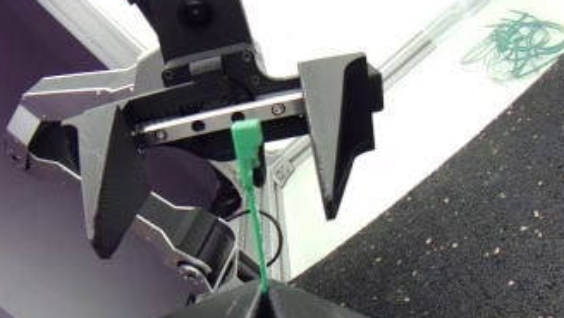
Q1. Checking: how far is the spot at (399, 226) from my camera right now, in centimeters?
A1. ~43.2 cm

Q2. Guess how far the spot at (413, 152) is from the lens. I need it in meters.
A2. ~0.541 m

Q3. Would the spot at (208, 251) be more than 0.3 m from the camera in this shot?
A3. Yes

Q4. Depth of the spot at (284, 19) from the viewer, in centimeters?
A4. ~75.2 cm

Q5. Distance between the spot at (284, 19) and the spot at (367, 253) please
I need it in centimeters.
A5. ~50.8 cm

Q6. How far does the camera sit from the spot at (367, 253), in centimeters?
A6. ~43.9 cm

